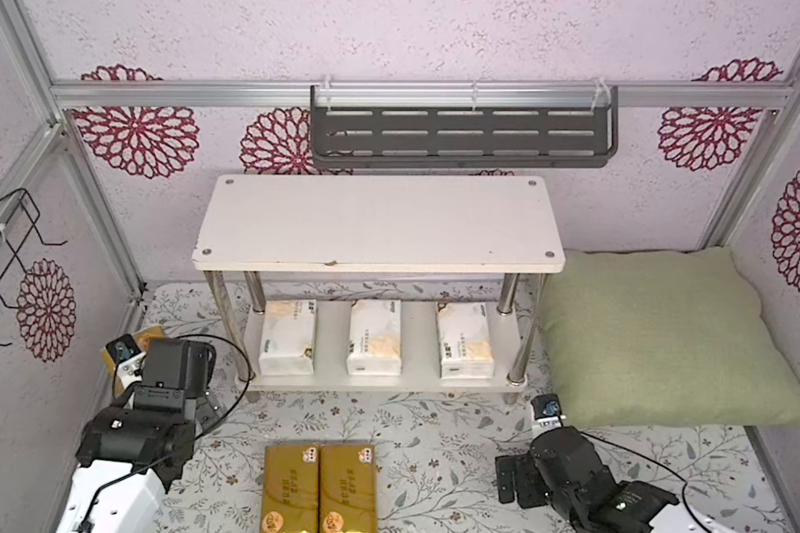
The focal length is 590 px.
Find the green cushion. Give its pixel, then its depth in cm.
(636, 339), 98.2 cm
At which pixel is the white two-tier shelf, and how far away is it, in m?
(344, 283), 1.249 m
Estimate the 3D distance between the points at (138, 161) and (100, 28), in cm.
22.6
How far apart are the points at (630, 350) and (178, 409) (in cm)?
71.6
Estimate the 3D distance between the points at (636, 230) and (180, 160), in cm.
89.0
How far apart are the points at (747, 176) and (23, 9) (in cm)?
120.6
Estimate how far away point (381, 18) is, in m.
0.879
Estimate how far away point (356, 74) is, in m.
0.942
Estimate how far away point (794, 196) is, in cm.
99.0
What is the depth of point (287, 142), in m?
1.036
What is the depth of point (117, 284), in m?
1.232
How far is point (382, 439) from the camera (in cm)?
100.7
